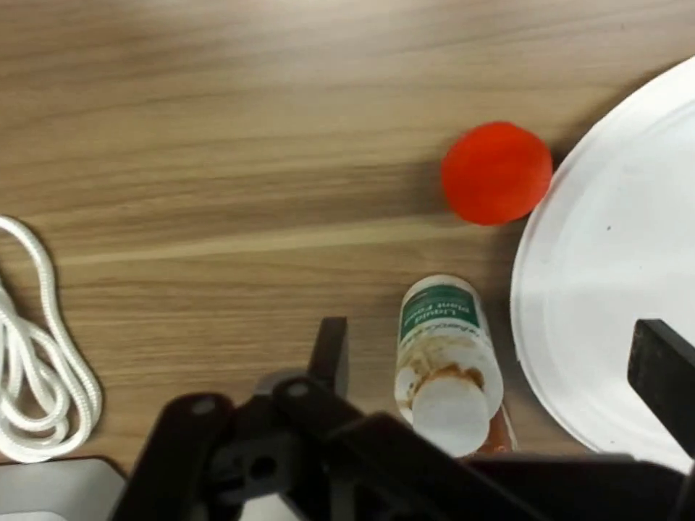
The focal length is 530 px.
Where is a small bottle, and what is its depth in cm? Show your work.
Position in the image: (448, 373)
Endpoints: (395, 375), (495, 358)
Apparent size = √((495 − 395)² + (375 − 358)²) = 101 px
True size ≈ 3.8 cm
Depth = focal length × true size ÷ apparent size = 530 × 3.8 ÷ 101 = 19.9 cm
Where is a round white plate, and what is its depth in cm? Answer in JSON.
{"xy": [689, 230], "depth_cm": 25.1}
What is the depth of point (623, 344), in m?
0.273
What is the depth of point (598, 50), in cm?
22.9
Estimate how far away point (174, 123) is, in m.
0.249
